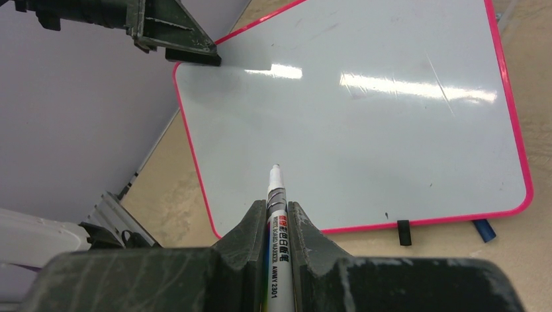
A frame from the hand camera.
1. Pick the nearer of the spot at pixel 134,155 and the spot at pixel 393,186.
spot at pixel 393,186
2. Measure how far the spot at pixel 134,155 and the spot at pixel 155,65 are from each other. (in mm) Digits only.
239
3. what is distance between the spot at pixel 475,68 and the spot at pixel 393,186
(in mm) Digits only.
148
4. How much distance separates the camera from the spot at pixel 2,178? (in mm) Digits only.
580
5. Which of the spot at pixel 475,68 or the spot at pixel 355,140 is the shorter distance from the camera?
spot at pixel 475,68
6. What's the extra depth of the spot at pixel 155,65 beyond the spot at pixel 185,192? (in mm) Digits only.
134
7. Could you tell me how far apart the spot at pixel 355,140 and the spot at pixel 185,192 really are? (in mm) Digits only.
387
